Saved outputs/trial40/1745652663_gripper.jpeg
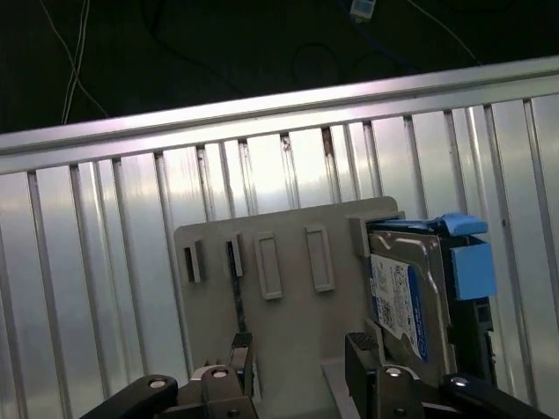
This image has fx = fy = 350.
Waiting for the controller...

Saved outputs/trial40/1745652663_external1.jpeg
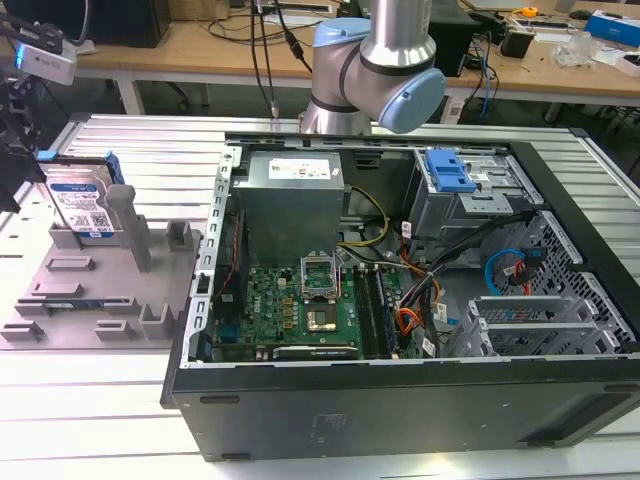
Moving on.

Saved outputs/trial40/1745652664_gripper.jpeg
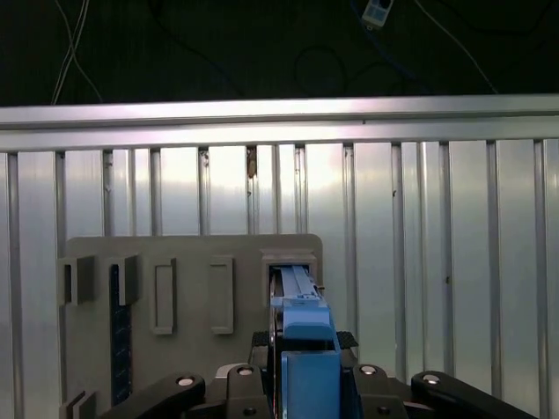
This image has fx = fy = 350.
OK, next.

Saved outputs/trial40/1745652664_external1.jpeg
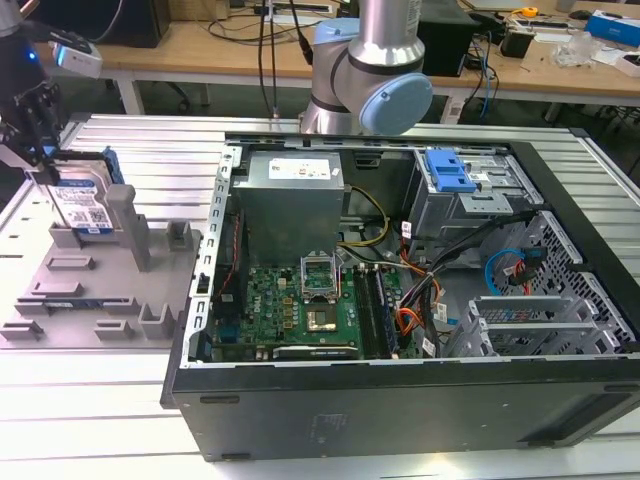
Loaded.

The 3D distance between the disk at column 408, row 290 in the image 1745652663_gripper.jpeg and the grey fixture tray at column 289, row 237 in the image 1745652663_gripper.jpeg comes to 0.125 metres.
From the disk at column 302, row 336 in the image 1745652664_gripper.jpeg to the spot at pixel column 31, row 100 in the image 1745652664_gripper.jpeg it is 1.341 metres.
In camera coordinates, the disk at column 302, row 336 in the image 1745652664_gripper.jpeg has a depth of 0.130 metres.
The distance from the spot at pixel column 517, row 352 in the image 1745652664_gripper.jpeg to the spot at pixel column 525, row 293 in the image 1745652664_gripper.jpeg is 0.049 metres.
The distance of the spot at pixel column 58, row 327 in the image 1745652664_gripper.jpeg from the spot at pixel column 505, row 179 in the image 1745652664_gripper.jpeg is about 0.391 metres.
